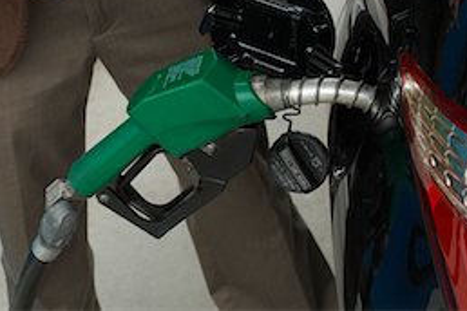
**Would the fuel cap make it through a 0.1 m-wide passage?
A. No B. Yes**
B

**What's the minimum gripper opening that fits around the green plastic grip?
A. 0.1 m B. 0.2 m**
A

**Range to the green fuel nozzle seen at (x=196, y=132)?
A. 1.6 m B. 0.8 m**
A

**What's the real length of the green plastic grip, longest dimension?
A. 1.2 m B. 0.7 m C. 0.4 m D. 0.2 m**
D

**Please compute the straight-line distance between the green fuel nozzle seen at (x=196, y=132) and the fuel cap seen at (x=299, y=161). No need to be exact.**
0.1 m

